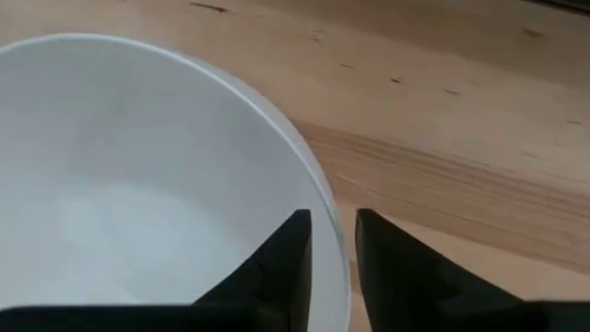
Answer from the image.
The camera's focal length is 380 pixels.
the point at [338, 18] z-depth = 15.3 centimeters.
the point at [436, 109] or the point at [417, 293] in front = The point at [417, 293].
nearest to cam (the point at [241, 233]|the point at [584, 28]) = The point at [584, 28].
